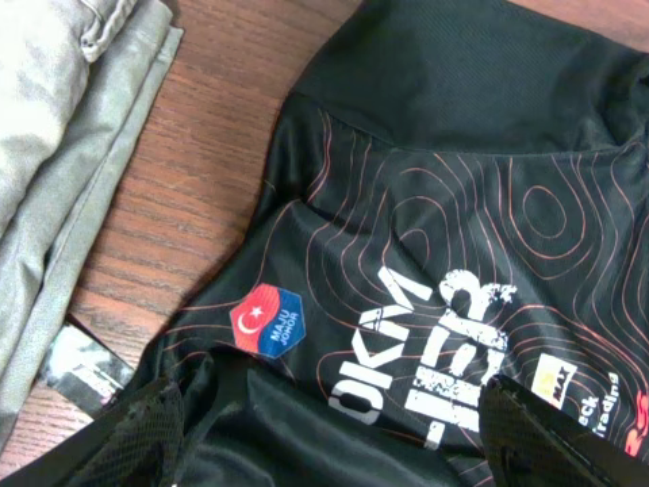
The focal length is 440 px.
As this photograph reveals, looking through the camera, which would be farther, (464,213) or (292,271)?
(464,213)

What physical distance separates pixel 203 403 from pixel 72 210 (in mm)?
112

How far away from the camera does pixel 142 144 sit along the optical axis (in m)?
0.229

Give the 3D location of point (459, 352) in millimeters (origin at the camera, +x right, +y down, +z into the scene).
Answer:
(81, 65, 262)

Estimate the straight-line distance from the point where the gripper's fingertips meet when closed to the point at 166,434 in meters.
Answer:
0.036

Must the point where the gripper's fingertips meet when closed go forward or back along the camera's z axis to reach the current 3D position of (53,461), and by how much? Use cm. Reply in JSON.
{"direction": "back", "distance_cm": 3.5}

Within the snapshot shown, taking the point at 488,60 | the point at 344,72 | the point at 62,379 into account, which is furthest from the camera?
the point at 488,60

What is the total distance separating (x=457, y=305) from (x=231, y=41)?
0.198m

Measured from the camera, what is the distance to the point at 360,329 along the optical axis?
0.806 feet

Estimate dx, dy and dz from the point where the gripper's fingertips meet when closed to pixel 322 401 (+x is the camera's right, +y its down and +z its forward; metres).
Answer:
(-0.002, 0.054, 0.148)

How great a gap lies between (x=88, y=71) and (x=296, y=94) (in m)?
0.101

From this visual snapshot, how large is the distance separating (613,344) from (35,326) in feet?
1.100

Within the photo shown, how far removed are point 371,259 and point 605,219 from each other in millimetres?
170

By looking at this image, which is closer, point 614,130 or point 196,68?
point 196,68

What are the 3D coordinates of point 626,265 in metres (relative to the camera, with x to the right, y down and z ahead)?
(0.206, 0.015, 0.293)

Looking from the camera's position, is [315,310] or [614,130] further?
[614,130]

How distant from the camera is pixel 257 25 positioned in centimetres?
24.4

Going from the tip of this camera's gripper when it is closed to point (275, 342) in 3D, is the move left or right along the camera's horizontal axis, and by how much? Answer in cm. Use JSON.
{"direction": "left", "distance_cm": 2.7}

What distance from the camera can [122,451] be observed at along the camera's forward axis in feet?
0.247

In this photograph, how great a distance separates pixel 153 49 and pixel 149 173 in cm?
6.1

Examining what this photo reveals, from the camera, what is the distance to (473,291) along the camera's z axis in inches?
10.43

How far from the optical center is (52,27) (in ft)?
0.549

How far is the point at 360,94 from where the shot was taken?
0.252m

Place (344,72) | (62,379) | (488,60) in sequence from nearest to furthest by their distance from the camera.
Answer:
1. (62,379)
2. (344,72)
3. (488,60)

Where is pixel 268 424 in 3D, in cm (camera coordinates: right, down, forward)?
(-2.9, 9.4, 22.8)

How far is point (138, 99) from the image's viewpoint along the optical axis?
0.718ft

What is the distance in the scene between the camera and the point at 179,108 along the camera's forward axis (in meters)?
0.233
